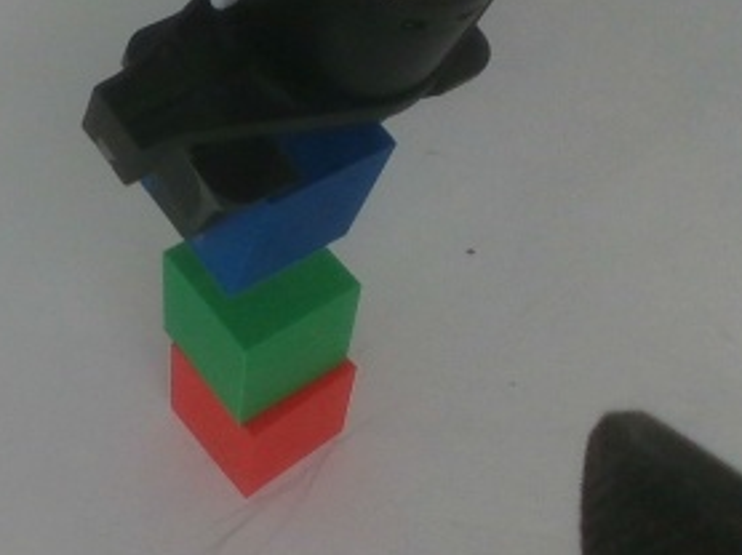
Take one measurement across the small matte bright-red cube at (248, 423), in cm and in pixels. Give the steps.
True size ≈ 6.4 cm
Endpoints: (179, 417), (338, 432)
Size in the image = √((338 - 179)² + (432 - 417)²) = 160 px
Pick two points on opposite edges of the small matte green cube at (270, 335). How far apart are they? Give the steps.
True size ≈ 6.5 cm
Endpoints: (169, 331), (347, 338)
Size in the image = √((347 - 169)² + (338 - 331)²) = 178 px
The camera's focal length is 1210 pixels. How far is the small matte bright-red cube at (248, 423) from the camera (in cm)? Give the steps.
Distance from the camera = focal length · true size / size in the image = 1210 · 6.4 / 160 = 48.4 cm
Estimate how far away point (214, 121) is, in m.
0.297
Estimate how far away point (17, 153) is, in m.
0.597
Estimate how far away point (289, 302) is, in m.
0.403
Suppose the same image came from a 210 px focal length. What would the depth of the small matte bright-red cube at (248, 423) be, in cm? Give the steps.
Distance from the camera = focal length · true size / size in the image = 210 · 6.4 / 160 = 8.4 cm
